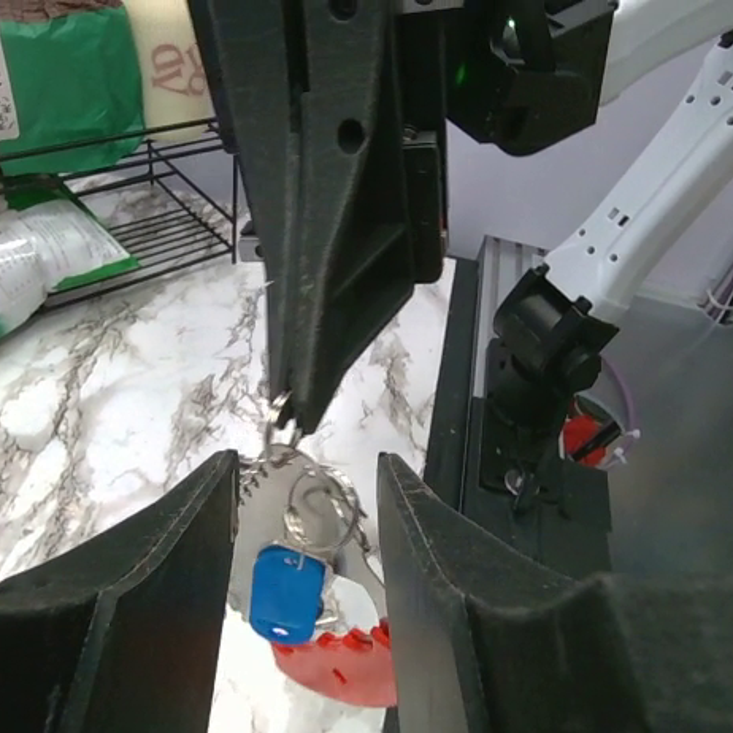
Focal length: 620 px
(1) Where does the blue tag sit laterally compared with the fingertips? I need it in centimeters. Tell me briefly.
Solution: My estimate is 0.7cm to the left.
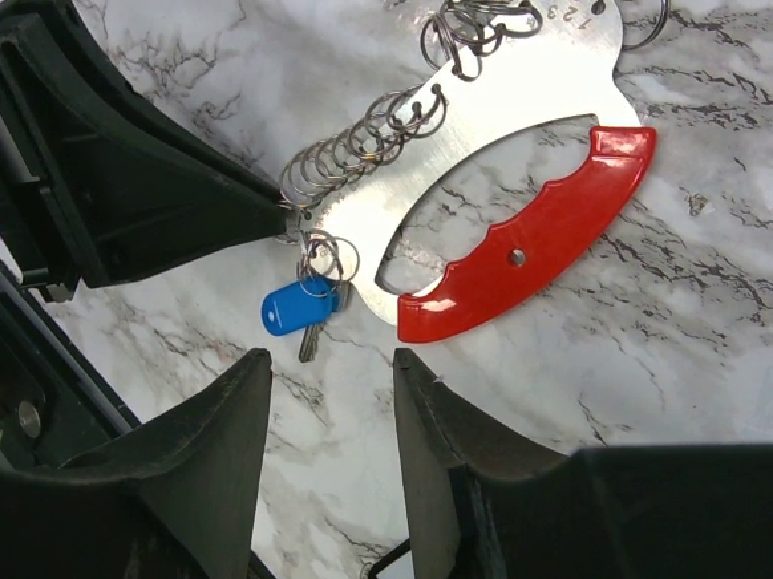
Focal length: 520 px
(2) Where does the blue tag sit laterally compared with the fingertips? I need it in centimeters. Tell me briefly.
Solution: My estimate is 1.9cm to the left.
